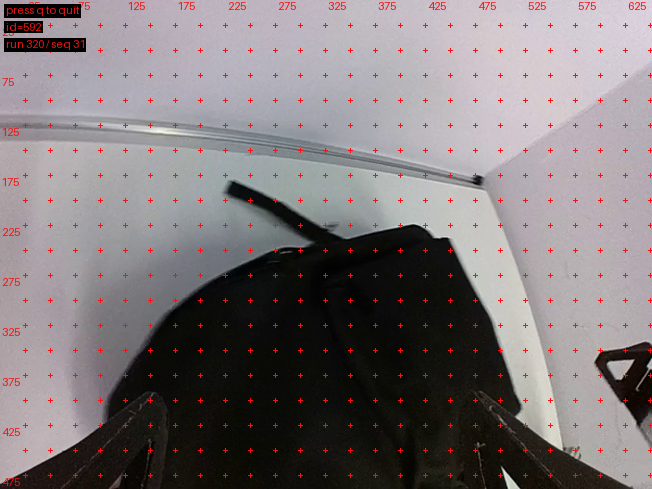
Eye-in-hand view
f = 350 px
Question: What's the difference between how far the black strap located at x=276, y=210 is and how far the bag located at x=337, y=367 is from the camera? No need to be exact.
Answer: around 174 mm

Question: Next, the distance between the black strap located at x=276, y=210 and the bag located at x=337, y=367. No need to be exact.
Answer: around 225 mm

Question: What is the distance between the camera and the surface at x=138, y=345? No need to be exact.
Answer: around 272 mm

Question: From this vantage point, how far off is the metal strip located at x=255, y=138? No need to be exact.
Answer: around 455 mm

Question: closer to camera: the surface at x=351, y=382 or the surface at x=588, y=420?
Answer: the surface at x=351, y=382

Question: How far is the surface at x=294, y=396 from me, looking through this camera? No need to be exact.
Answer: around 215 mm

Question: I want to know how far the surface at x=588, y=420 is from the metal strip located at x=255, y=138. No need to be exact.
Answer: around 928 mm

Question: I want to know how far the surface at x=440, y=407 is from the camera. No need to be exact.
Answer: around 244 mm

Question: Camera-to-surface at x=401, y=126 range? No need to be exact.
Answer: around 539 mm

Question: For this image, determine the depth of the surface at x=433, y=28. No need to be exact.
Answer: around 351 mm

